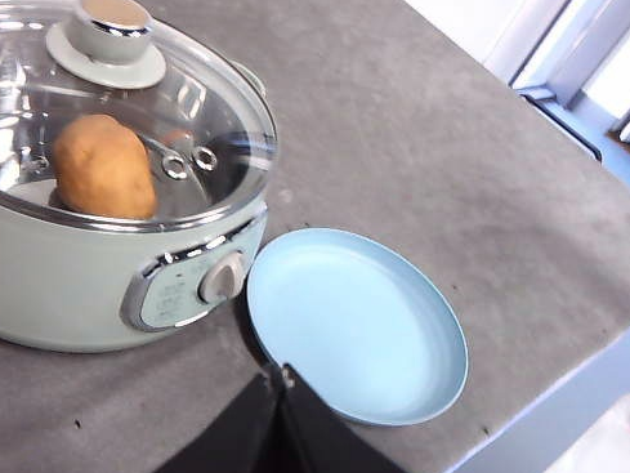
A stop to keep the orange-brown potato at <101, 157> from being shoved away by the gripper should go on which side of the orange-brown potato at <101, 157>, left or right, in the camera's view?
Left

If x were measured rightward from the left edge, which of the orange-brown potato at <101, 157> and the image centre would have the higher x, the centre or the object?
The centre

